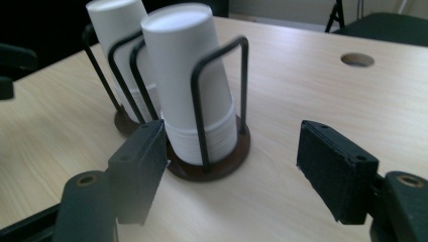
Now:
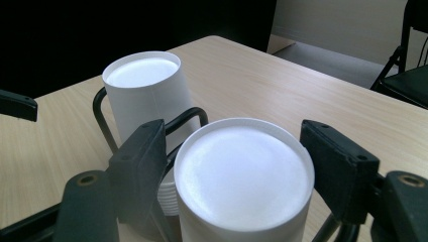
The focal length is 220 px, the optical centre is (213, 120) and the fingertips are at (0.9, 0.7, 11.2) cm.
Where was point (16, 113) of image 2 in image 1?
[19, 64]
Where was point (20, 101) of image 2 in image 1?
[21, 51]
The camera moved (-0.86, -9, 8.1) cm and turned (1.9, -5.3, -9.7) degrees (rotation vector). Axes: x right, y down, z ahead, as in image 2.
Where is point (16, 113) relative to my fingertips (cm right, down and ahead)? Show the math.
Same point in image 1: (19, 64)
Lens distortion: small
Corrected for the turn = (19, 64) rotated by (-1.9, 5.3, 9.7) degrees = (64, 48)
Shift in y = 48 - 113 = -65 px
Pixels from centre = 48 - 120 = -72 px
Depth = (focal length * move down - pixels from centre * move ahead) / shift = (220 * (-9) - (-72) * 8.1) / (-65) = (-1980 - (-583.2)) / (-65) = -1396.8 / (-65) = 21.5 cm
Right of the camera = (x - centre x) * depth / focal length = (16 - 213) * 21.5 / 220 = -19.3 cm
Down from the camera = (y - centre y) * depth / focal length = (113 - 120) * 21.5 / 220 = -0.7 cm
Offset = (right, down, depth) - fingertips = (-19.3, -0.7, 21.5) - (0.9, 0.7, 11.2) = (-20.2, -1.4, 10.3) cm
Between the fingers? no
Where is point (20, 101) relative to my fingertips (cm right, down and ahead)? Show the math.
Same point in image 1: (21, 51)
Lens distortion: small
Corrected for the turn = (21, 51) rotated by (-1.9, 5.3, 9.7) degrees = (68, 36)
Shift in y = 36 - 101 = -65 px
Pixels from centre = 36 - 120 = -84 px
Depth = (focal length * move down - pixels from centre * move ahead) / shift = (220 * (-9) - (-84) * 8.1) / (-65) = (-1980 - (-680.4)) / (-65) = -1299.6 / (-65) = 20.0 cm
Right of the camera ~ -17.7 cm
Down from the camera ~ -1.8 cm
Offset = (right, down, depth) - fingertips = (-17.7, -1.8, 20.0) - (0.9, 0.7, 11.2) = (-18.6, -2.5, 8.8) cm
Between the fingers? no
